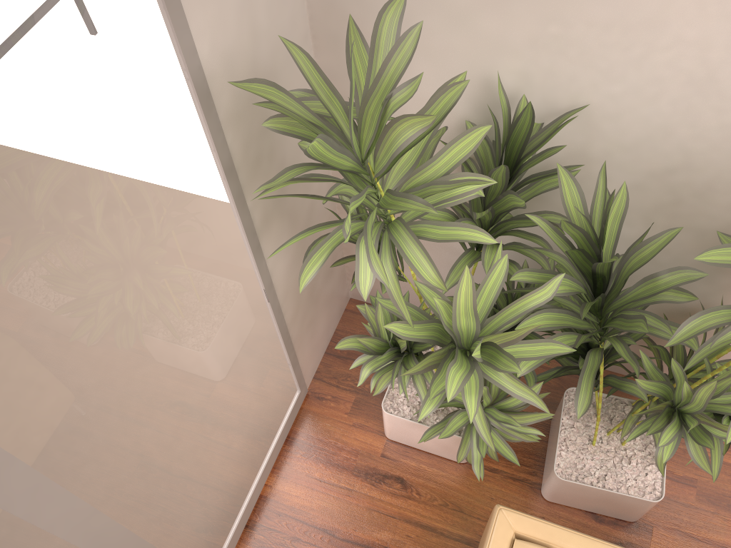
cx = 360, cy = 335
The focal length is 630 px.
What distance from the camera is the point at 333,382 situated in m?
3.16

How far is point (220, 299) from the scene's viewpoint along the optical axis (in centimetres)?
200

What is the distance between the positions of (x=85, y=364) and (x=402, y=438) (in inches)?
67.6

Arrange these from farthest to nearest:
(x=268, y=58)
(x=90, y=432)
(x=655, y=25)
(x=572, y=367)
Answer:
(x=572, y=367) → (x=268, y=58) → (x=655, y=25) → (x=90, y=432)

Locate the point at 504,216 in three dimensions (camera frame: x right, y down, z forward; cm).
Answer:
(49, -40, 214)

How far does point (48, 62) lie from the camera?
1131 millimetres

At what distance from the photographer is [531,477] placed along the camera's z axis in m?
2.85

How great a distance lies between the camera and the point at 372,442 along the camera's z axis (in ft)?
9.80

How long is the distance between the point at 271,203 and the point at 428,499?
4.90 feet

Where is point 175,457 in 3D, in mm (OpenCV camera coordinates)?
(-593, 391, 2011)

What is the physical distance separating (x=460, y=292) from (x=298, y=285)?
123cm

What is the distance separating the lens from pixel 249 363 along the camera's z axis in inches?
93.0

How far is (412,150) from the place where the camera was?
5.08 ft

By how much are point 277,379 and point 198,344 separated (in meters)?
0.78

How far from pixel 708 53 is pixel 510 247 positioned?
832mm

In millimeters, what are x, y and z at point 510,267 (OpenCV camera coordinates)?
(500, -227, 2103)

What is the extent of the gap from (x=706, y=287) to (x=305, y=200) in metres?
1.56

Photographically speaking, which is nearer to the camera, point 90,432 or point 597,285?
point 90,432

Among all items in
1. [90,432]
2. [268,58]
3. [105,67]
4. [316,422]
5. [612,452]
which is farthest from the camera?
[316,422]

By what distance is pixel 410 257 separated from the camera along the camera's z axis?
5.27 feet

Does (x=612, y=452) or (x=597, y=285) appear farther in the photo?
(x=612, y=452)

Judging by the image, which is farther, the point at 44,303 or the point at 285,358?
the point at 285,358

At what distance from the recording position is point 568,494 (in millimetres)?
2637
